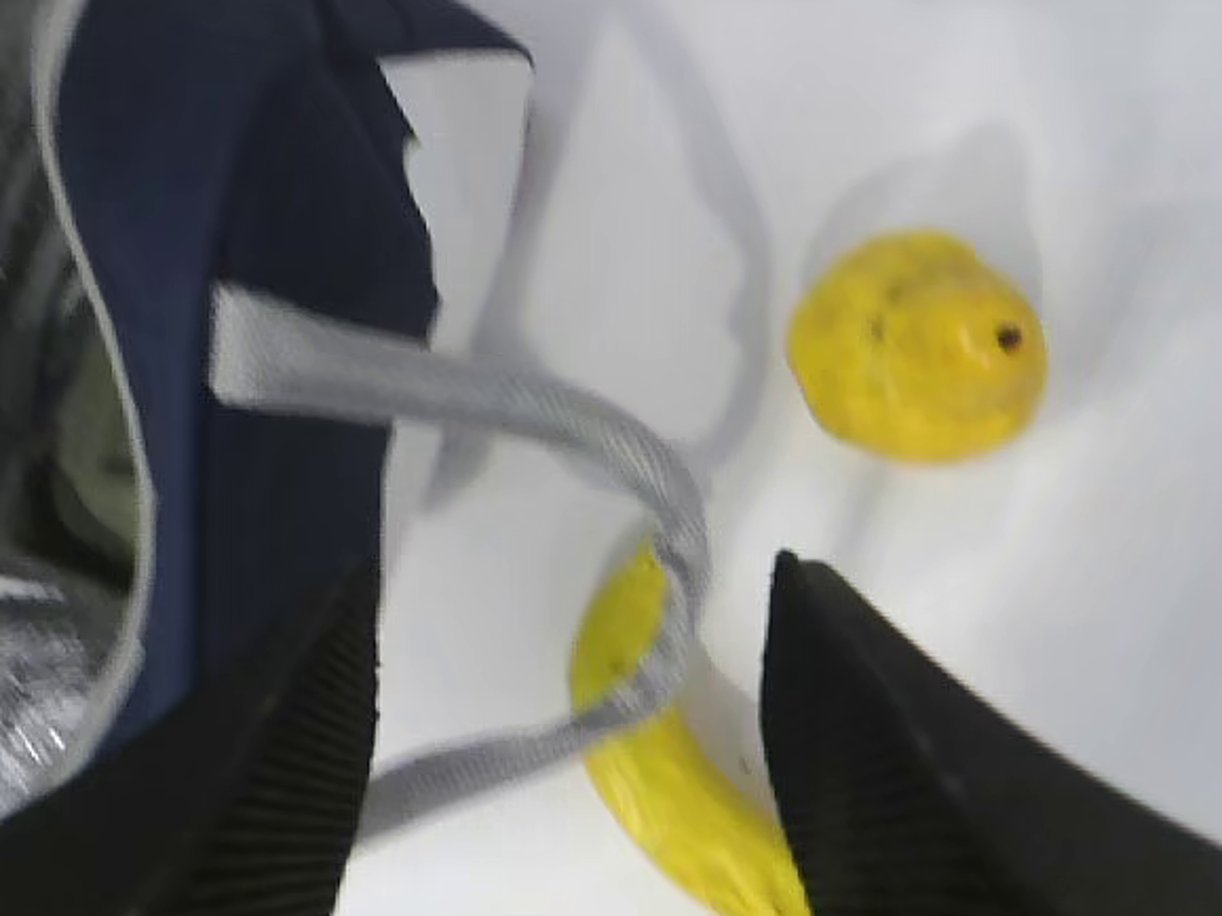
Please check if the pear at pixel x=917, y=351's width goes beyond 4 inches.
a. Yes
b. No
b
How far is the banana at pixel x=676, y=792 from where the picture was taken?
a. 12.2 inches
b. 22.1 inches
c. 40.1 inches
a
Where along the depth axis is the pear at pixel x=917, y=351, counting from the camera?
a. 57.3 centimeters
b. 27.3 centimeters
b
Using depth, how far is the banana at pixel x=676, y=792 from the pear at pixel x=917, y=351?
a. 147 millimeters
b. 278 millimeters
a
